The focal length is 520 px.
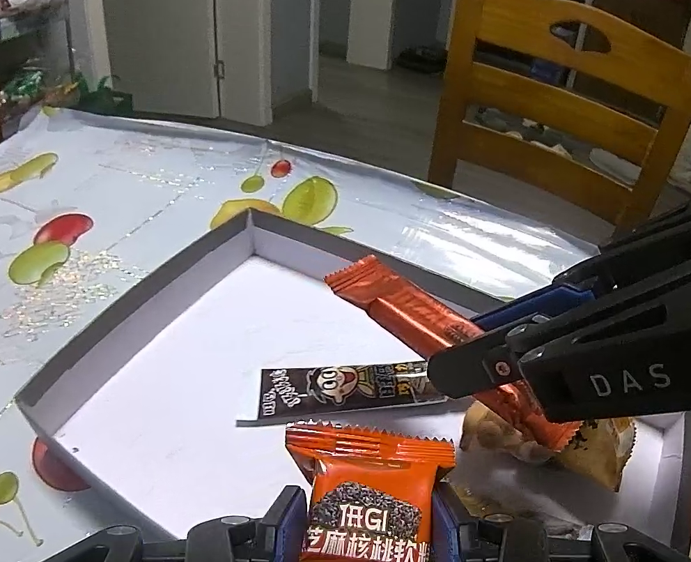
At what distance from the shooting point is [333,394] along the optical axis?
0.25 m

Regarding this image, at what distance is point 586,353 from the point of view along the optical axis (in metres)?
0.10

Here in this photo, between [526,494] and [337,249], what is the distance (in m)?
0.18

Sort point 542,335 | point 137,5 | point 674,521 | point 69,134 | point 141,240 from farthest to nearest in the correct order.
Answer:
point 137,5
point 69,134
point 141,240
point 674,521
point 542,335

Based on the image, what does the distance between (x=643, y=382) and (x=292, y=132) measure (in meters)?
2.52

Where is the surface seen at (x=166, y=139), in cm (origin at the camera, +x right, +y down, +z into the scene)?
(-17.6, -14.6, 48.5)

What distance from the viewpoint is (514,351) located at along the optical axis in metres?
0.14

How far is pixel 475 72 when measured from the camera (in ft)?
2.74

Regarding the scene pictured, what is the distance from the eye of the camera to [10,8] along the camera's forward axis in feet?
3.13

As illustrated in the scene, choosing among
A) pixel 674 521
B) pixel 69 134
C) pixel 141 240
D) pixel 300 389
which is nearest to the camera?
pixel 674 521

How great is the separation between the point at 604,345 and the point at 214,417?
0.21 m

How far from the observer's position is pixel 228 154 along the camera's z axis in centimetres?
45.1

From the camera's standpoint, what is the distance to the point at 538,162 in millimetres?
863

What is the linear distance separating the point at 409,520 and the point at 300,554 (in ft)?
0.10

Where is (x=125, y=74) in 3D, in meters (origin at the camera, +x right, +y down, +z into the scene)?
(-1.251, -1.227, 2.644)

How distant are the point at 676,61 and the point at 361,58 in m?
3.16

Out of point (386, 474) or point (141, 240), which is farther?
point (141, 240)

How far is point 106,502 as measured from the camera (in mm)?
217

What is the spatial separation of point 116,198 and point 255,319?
216 millimetres

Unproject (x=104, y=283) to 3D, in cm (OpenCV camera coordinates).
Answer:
(-17.1, -0.3, 34.3)

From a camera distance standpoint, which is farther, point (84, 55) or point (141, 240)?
point (84, 55)

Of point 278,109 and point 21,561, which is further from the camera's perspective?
point 278,109

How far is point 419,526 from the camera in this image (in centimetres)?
12.9
